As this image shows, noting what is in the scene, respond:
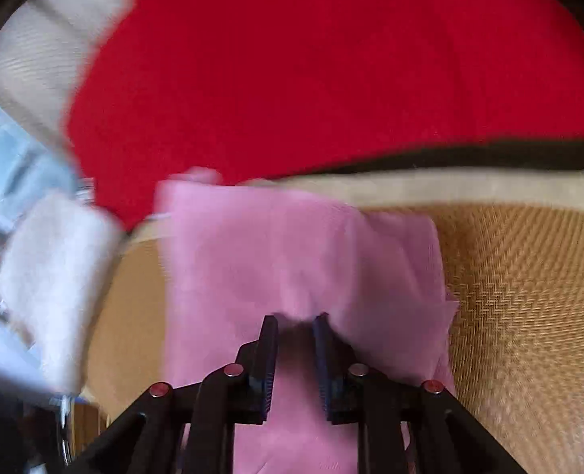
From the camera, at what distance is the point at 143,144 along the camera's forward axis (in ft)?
1.204

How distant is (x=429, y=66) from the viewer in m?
0.165

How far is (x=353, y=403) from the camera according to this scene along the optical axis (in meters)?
0.065

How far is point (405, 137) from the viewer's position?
8.26 inches

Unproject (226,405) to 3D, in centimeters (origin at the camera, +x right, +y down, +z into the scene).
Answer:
(-2.1, 5.2, 6.1)

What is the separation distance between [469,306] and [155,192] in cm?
48.8

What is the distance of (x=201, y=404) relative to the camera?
0.058 metres

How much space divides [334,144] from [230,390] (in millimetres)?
244

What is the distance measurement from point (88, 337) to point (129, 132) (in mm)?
437

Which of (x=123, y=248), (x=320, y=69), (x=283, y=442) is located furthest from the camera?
(x=123, y=248)

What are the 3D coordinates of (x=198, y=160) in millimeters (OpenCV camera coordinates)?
(-142, -119, 343)

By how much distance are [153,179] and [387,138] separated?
1.311ft

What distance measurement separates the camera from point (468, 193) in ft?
0.511

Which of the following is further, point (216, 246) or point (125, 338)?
point (125, 338)

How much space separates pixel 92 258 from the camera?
0.470 m

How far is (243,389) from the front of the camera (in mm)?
73

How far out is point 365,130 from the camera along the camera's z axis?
22.7 cm

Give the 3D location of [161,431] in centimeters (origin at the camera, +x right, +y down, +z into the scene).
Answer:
(-3.8, 5.5, 4.6)

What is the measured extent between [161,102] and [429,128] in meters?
0.368

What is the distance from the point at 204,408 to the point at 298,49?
307 millimetres

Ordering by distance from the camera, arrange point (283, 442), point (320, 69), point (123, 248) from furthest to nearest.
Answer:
point (123, 248)
point (320, 69)
point (283, 442)

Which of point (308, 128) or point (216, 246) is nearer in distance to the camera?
point (216, 246)

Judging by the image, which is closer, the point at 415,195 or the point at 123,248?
the point at 415,195
